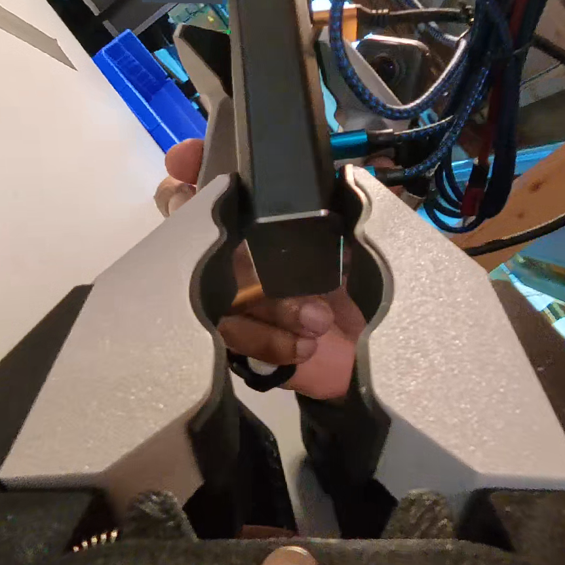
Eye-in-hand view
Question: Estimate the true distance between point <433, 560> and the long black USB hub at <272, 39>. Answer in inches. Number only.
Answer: 5.2

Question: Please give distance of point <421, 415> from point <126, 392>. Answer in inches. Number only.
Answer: 1.6

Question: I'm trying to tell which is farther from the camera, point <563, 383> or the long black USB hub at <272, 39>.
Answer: long black USB hub at <272, 39>

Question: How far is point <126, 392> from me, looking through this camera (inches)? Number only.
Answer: 3.0

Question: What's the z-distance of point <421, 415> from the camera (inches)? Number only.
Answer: 2.9

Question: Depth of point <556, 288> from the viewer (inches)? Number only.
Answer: 193.3

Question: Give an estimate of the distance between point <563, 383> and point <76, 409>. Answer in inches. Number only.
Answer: 2.7

